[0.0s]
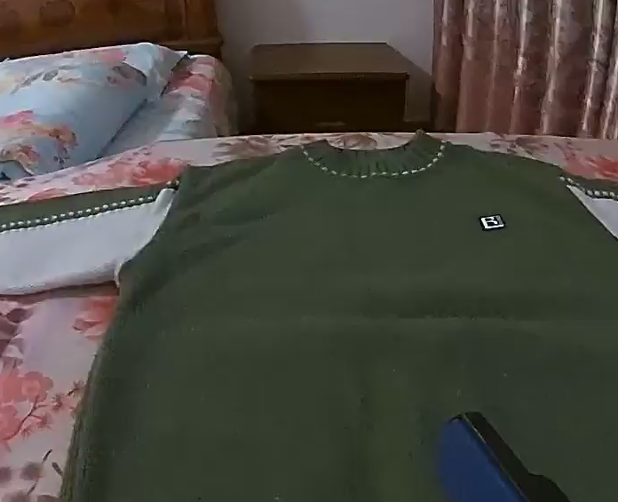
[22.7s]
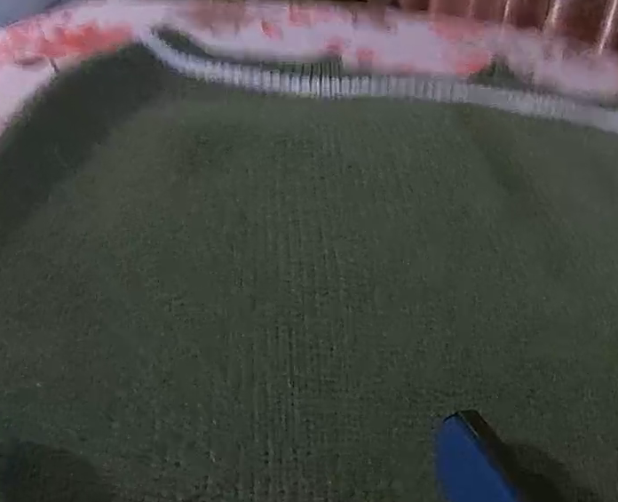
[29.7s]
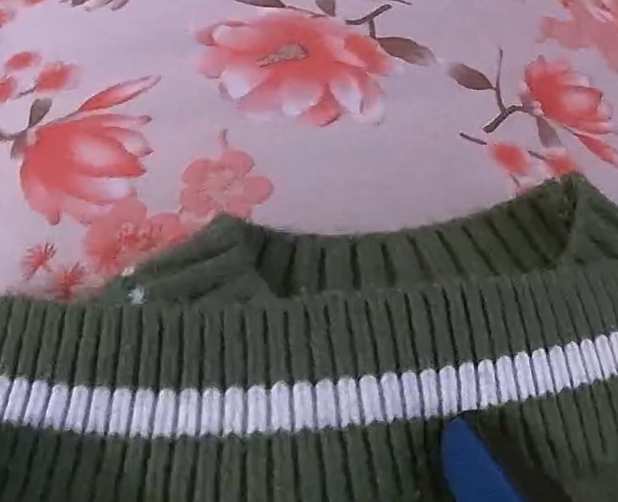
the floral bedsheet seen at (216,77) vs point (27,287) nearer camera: point (27,287)
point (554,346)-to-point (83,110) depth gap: 0.061 m
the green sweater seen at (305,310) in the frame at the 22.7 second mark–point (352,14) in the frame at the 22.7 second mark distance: 0.339 m
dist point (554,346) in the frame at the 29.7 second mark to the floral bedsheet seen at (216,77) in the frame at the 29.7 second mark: 0.152 m
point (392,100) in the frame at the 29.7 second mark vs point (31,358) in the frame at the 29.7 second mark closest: point (31,358) in the frame at the 29.7 second mark
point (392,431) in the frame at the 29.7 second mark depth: 0.117 m
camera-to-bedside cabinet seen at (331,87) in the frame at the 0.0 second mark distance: 1.561 m
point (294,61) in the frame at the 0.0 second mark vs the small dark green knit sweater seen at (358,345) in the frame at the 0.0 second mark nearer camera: the small dark green knit sweater seen at (358,345) in the frame at the 0.0 second mark
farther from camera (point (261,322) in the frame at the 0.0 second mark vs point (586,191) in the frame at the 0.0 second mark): point (586,191) in the frame at the 0.0 second mark
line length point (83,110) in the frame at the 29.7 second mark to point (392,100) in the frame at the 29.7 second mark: 0.117 m
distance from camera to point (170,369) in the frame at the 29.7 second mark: 0.119 m
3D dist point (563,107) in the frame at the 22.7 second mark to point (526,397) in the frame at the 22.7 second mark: 0.203 m
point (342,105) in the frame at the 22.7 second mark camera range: 0.242 m
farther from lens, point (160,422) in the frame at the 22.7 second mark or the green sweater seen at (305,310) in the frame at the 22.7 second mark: the green sweater seen at (305,310) in the frame at the 22.7 second mark
